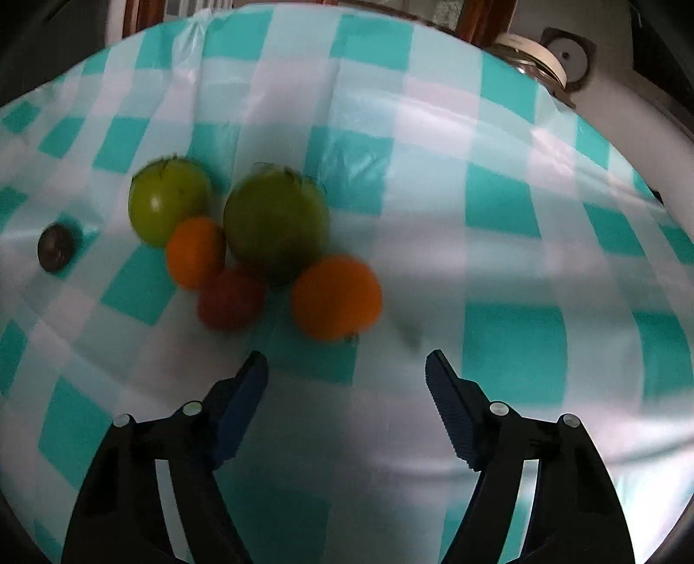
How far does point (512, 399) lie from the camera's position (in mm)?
110

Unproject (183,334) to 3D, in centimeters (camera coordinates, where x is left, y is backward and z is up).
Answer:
(8.9, -12.3, -2.6)

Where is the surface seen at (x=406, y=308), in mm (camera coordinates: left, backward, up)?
(-32, -146, -12)

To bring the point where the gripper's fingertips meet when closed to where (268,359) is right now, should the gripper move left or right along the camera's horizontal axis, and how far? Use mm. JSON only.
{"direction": "left", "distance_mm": 41}

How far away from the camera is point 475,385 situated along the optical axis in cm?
8.2

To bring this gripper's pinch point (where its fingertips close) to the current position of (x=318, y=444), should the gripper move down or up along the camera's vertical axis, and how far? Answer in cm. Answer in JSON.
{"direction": "down", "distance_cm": 3.4}

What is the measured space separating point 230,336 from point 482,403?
12.0cm

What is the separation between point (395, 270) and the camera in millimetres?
159

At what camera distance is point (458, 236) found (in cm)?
15.9

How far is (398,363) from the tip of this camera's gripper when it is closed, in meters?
0.026

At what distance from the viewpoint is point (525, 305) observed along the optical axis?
12.4 centimetres

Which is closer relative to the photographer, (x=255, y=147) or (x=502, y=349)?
(x=502, y=349)

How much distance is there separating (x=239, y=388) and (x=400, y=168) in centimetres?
16.3

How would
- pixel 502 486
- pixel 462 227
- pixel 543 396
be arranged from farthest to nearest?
1. pixel 462 227
2. pixel 543 396
3. pixel 502 486

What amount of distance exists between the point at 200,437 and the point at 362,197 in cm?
16.5

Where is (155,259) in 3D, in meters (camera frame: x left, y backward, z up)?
(0.134, -0.149, 0.019)

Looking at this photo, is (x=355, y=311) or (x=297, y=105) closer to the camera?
(x=355, y=311)

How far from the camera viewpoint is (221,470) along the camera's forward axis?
86mm

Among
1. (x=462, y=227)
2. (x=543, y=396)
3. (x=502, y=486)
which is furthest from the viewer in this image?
(x=462, y=227)

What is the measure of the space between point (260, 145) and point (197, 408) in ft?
0.567

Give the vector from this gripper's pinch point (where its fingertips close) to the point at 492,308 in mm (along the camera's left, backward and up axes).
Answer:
(-77, -1, 25)

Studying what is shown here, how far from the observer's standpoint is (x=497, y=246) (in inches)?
5.94

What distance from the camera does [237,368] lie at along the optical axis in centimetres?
11.9

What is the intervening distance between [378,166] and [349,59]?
88 mm

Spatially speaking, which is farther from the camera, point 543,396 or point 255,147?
point 255,147

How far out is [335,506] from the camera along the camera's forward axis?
0.284ft

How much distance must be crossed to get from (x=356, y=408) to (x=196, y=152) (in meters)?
0.218
